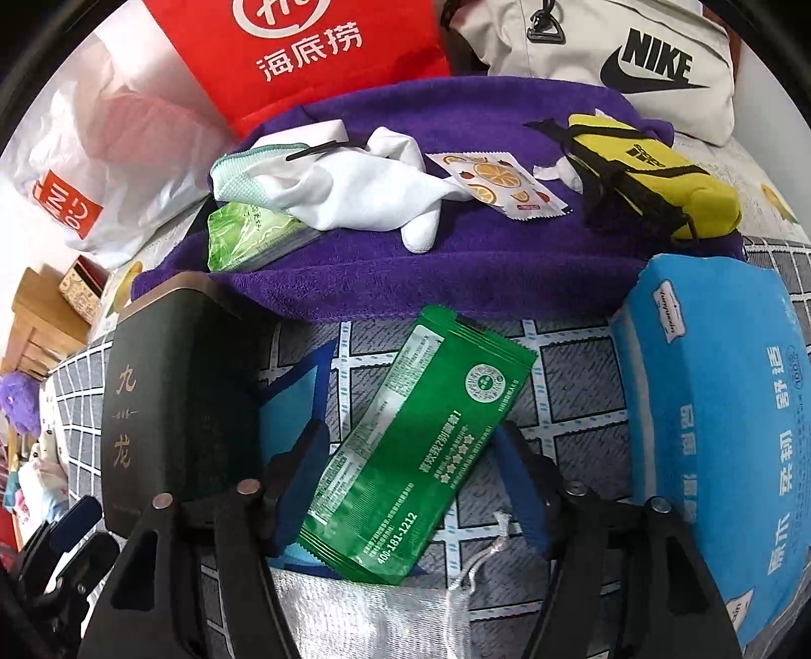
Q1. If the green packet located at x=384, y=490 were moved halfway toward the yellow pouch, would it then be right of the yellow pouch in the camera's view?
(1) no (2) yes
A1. 1

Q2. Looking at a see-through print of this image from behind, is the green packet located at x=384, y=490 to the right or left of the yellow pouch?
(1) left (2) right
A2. 2

